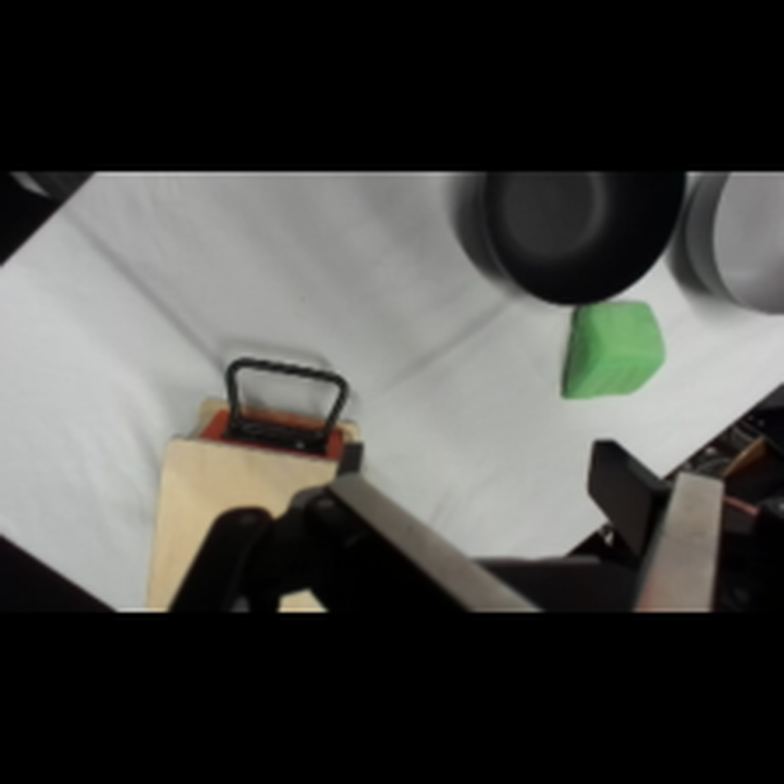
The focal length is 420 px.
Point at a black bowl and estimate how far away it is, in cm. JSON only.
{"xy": [565, 239], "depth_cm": 41.3}
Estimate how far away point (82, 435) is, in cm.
40.3
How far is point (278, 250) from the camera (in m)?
0.382
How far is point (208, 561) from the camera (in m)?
0.087
